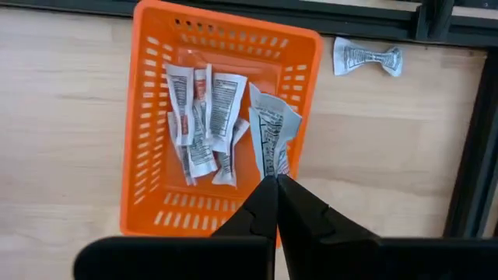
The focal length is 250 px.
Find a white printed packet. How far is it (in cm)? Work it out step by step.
Pixel: (353, 55)
Endpoints: (333, 56), (401, 58)
Size in pixels = √((401 − 333)² + (58 − 56)²) = 68 px
Real size ≈ 5.5 cm
Depth = focal length × real size ÷ size in pixels = 250 × 5.5 ÷ 68 = 20.2 cm
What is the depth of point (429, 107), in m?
0.222
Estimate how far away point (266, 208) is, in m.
0.073
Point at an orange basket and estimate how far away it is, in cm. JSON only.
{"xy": [185, 36], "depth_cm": 17.8}
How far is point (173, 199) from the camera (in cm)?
20.8
